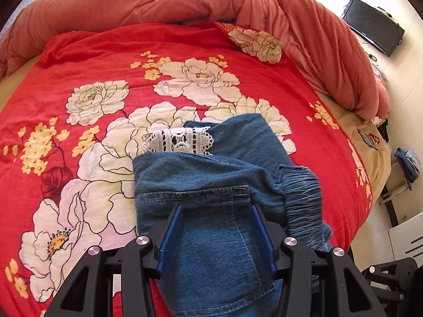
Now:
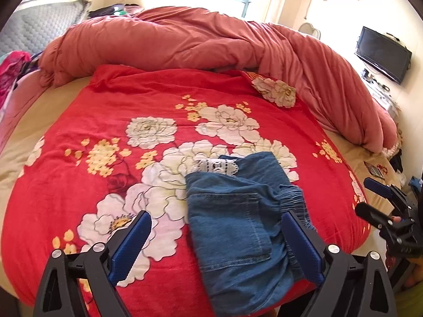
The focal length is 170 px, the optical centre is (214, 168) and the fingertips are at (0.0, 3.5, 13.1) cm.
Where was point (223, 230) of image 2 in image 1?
[195, 254]
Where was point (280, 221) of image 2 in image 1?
[285, 227]
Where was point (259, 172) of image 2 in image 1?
[246, 144]
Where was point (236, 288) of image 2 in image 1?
out of view
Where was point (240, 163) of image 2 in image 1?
[215, 132]
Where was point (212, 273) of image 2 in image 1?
out of view
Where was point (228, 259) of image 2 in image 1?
[207, 304]
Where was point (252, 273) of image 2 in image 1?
out of view
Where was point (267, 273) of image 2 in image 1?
[271, 311]
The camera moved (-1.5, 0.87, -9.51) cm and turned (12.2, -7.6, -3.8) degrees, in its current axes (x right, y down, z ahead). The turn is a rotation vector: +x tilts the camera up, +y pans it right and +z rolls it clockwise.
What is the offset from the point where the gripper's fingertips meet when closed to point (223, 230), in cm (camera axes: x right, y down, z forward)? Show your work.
Match in image 1: (195, 254)
Lens distortion: significant, but it mostly cancels in the depth
Corrected for the turn = (195, 254) rotated by (-12.2, 7.6, 3.8) degrees = (209, 304)
Disparity in y = 304 − 230 = 74 px
Pixels from centre = 304 − 168 = 136 px
Depth = (focal length × move down − pixels from centre × move ahead) ÷ disparity = (170 × 0.87 − 136 × (-9.51)) ÷ 74 = (147.9 − (-1293.36)) ÷ 74 = 1441.26 ÷ 74 = 19.5 cm
Right of the camera ≈ 1.1 cm
Down from the camera ≈ 7.5 cm
Offset = (right, down, depth) − fingertips = (1.1, 7.5, 19.5) − (0.0, 3.5, 13.1) = (1.1, 4.0, 6.4) cm
Would closing now pinch that exact spot? no
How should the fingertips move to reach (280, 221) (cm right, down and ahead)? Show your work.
Match in image 1: (285, 227)
Lens distortion: significant, but it mostly cancels in the depth
Corrected for the turn = (285, 227) rotated by (-12.2, 7.6, 3.8) degrees = (317, 284)
Disparity in y = 284 − 221 = 63 px
Pixels from centre = 284 − 168 = 116 px
Depth = (focal length × move down − pixels from centre × move ahead) ÷ disparity = (170 × 0.87 − 116 × (-9.51)) ÷ 63 = (147.9 − (-1103.16)) ÷ 63 = 1251.06 ÷ 63 = 19.9 cm
Right of the camera ≈ 8.4 cm
Down from the camera ≈ 6.8 cm
Offset = (right, down, depth) − fingertips = (8.4, 6.8, 19.9) − (0.0, 3.5, 13.1) = (8.4, 3.3, 6.8) cm
Would closing now pinch that exact spot? no
